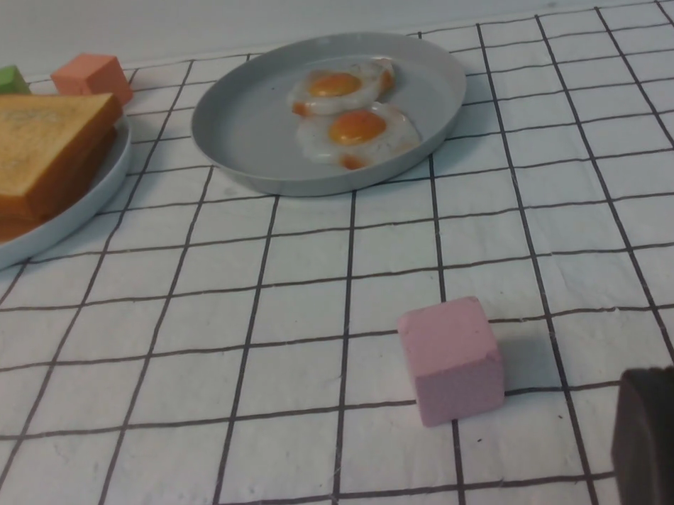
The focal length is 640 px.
**Question:** whats closer to the camera the grey plate at (245, 120) or the pink cube at (453, 357)
**Answer:** The pink cube is closer to the camera.

**Question:** Could you tell me the width of the pink cube at (453, 357), in cm?
**Answer:** Probably around 3.5 centimeters.

